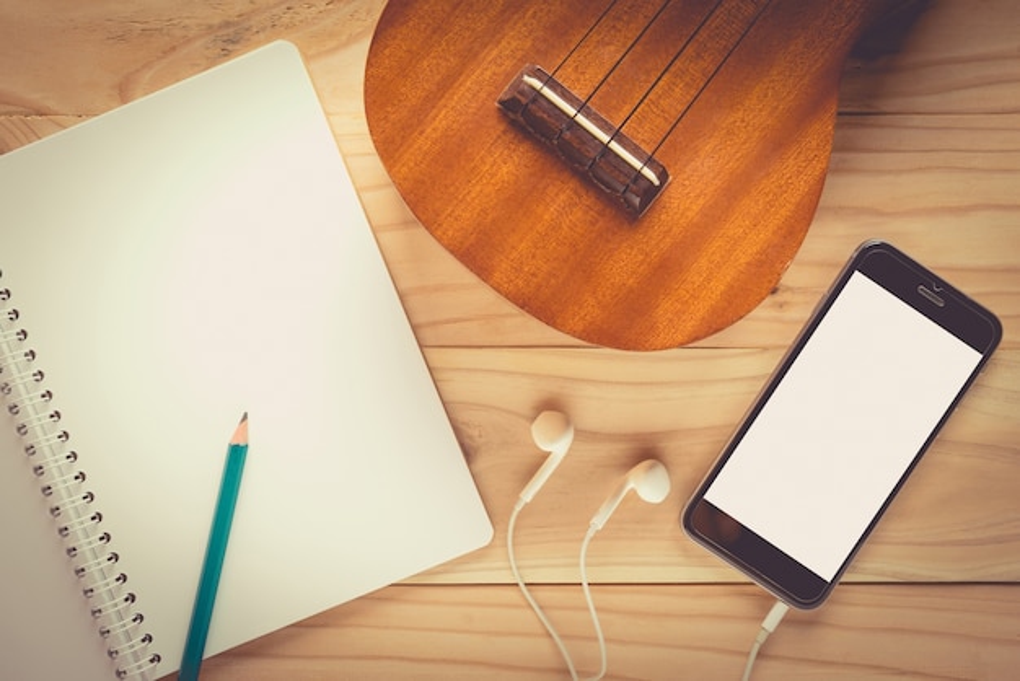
Report the depth value at the white earbud at pixel column 549, row 442. (in centimeters) Format: JSON
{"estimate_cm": 51.0}

Report the depth value at the ukulele bridge at pixel column 584, row 139. (in centimeters) Format: JSON
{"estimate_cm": 46.3}

Report the depth value at pixel column 458, row 540. (in centimeters) Format: JSON
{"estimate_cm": 52.5}

